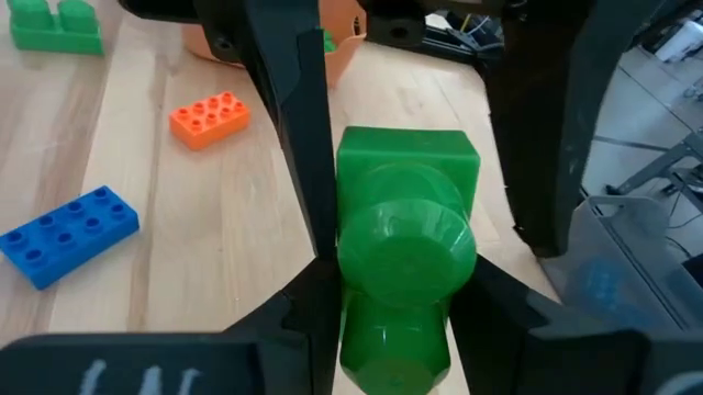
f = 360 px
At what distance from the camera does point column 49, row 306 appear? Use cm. about 20.3 cm
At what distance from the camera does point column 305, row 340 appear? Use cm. about 6.0 cm
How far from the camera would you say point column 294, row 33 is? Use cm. about 8.0 cm
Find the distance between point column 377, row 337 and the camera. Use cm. about 7.7 cm
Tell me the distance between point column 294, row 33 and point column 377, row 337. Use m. about 0.069 m
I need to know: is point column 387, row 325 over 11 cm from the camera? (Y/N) N
